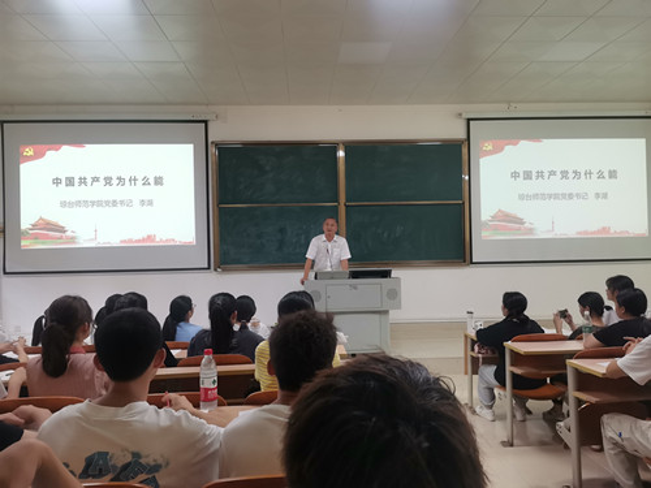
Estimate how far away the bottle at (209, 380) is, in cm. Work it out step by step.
Endpoints: (207, 348), (209, 411)
True size ≈ 23.0 cm
Size in the image = sqrt((209 - 207)^2 + (411 - 348)^2) = 63 px
Focal length ≈ 490 px
Distance from the camera = focal length * true size / size in the image = 490 * 23.0 / 63 = 178.9 cm
